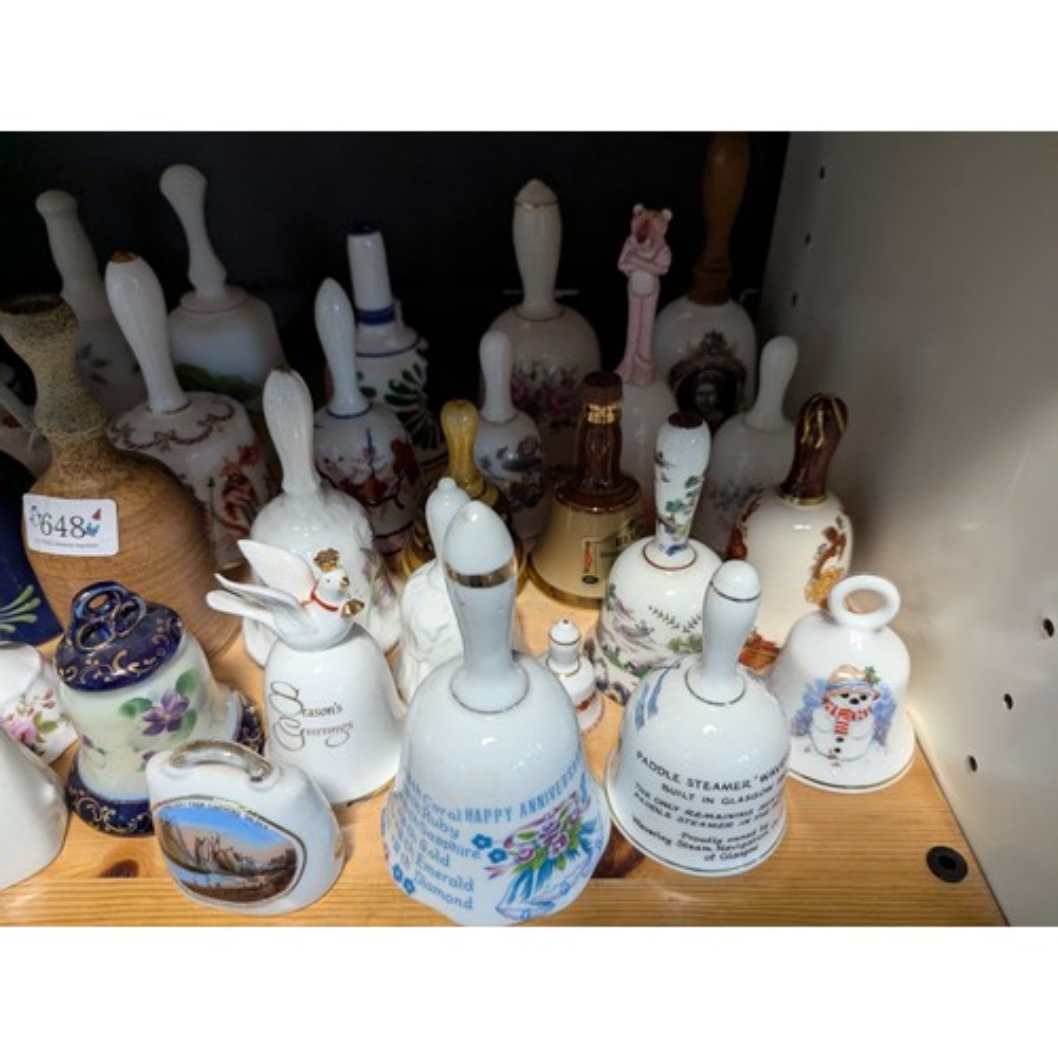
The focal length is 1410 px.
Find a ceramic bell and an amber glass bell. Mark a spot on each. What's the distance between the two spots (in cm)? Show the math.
Ceramic bell: pixel (491, 760), depth ≈ 47.6 cm
Amber glass bell: pixel (589, 504), depth ≈ 59.6 cm
Difference in the image plane ≈ 9.6 cm
Depth difference = 59.6 - 47.6 = 12.0 cm
Straight-line distance = sqrt(difference in the image plane^2 + depth difference^2) = sqrt(9.6^2 + 12.0^2) = 15.4 cm
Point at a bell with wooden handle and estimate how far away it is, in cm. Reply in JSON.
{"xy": [709, 307], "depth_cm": 65.9}
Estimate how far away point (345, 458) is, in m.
0.619
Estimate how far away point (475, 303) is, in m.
0.713
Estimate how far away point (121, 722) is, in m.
0.510
